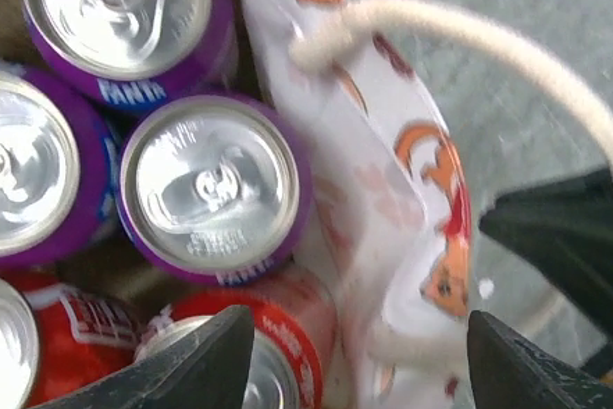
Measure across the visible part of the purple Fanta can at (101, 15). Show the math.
Actual span ~ 5.9 cm
Endpoints: (25, 15), (232, 15)
Span in the image = 232 - 25 = 207 px
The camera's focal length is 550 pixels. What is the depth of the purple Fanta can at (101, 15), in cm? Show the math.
Distance from the camera = focal length * actual span / span in the image = 550 * 5.9 / 207 = 15.7 cm
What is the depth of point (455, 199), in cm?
16.6
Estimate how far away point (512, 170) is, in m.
0.308
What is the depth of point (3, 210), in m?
0.158
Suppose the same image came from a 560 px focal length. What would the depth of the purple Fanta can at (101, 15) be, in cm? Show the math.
Distance from the camera = focal length * actual span / span in the image = 560 * 5.9 / 207 = 16.0 cm
